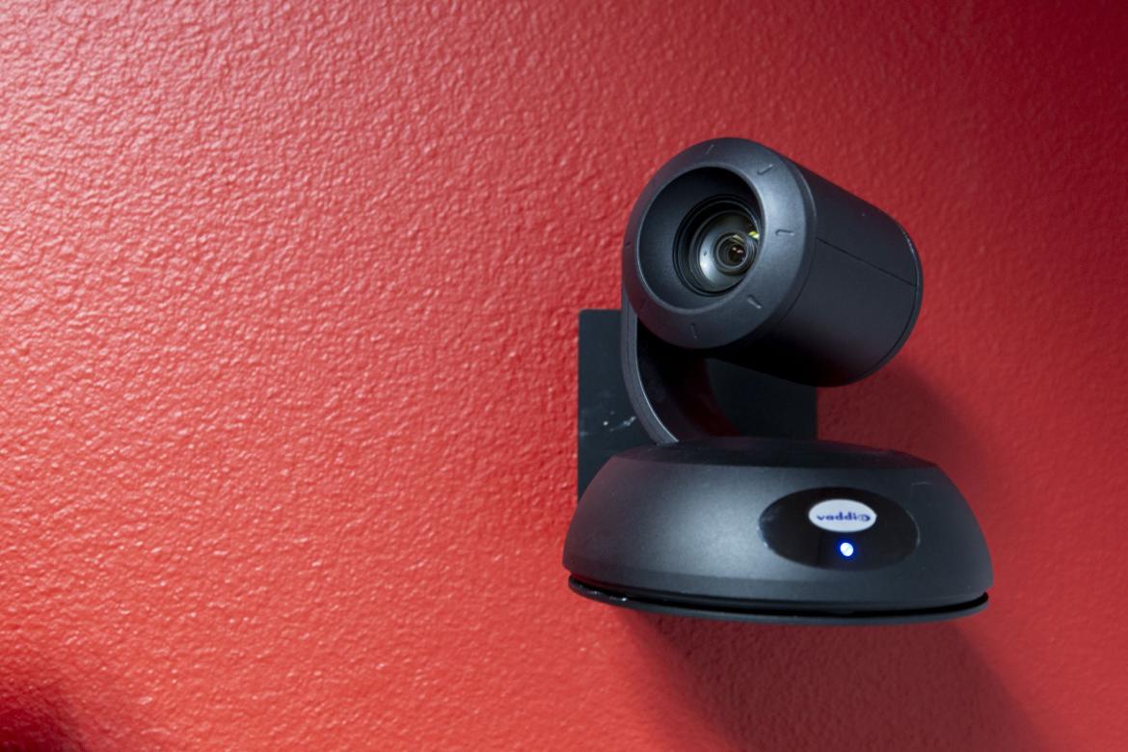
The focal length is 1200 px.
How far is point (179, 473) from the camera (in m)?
0.639
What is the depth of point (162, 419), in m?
0.641
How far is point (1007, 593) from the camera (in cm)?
67.4
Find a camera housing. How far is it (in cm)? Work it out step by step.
Location: (767, 494)
Opposite edges: (727, 139), (797, 619)
Size in the image = √((797 - 727)² + (619 - 139)²) = 485 px
Real size ≈ 19.7 cm
Distance = focal length × real size / size in the image = 1200 × 19.7 / 485 = 48.7 cm
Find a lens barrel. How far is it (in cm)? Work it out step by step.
Location: (769, 265)
Opposite edges: (631, 213), (914, 321)
Size in the image = √((914 - 631)² + (321 - 213)²) = 303 px
Real size ≈ 12.8 cm
Distance = focal length × real size / size in the image = 1200 × 12.8 / 303 = 50.7 cm
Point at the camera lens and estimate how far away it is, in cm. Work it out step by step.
Location: (716, 245)
Opposite edges: (696, 290), (738, 200)
Size in the image = √((738 - 696)² + (290 - 200)²) = 99 px
Real size ≈ 4.3 cm
Distance = focal length × real size / size in the image = 1200 × 4.3 / 99 = 52.1 cm
